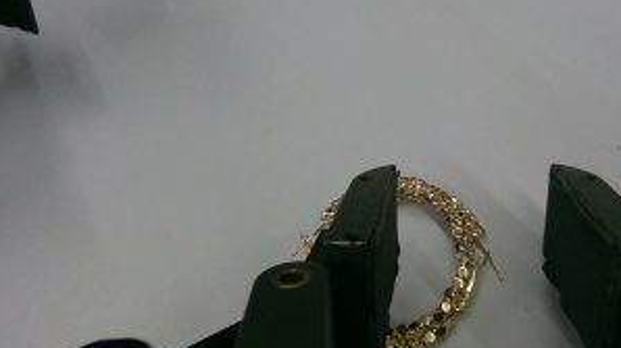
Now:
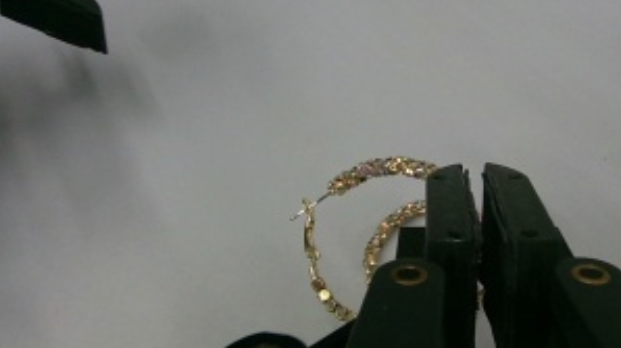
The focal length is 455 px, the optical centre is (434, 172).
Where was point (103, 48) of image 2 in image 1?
[32, 28]
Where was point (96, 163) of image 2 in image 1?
[25, 161]
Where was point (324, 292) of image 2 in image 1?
hidden
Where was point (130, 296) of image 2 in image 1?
[42, 320]
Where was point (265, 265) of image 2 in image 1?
[207, 280]
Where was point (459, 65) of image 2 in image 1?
[446, 44]
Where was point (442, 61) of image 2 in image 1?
[426, 40]
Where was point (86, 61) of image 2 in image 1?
[28, 50]
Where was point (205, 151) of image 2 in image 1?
[149, 145]
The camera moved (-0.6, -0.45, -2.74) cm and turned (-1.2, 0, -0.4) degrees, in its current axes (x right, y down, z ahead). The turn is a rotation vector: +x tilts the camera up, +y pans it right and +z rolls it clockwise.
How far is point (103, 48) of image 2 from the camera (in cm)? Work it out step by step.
Match in image 1: (32, 28)
Lens distortion: small
With the camera's turn undone = (32, 28) rotated by (1.2, 0, 0.4) degrees = (30, 15)
Parallax in x = 30 - 103 = -73 px
Pixels from centre = 30 - 434 = -404 px
Depth = (focal length * move right - pixels from centre * move ahead) / parallax = (455 * (-0.6) - (-404) * (-2.74)) / (-73) = (-273 - 1106.96) / (-73) = -1379.96 / (-73) = 18.9 cm
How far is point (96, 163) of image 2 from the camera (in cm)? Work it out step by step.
Match in image 1: (25, 161)
Lens distortion: small
With the camera's turn undone = (25, 161) rotated by (1.2, 0, 0.4) degrees = (25, 149)
Parallax in x = 25 - 96 = -71 px
Pixels from centre = 25 - 434 = -409 px
Depth = (focal length * move right - pixels from centre * move ahead) / parallax = (455 * (-0.6) - (-409) * (-2.74)) / (-71) = (-273 - 1120.66) / (-71) = -1393.66 / (-71) = 19.6 cm
